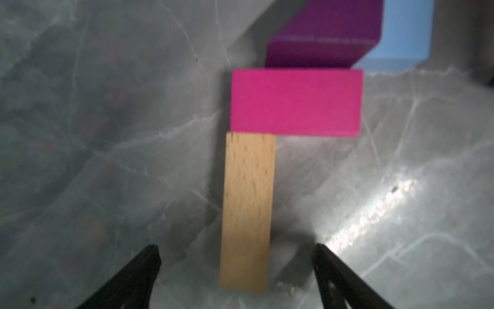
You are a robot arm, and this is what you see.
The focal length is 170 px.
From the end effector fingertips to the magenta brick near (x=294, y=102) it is 79 millimetres.
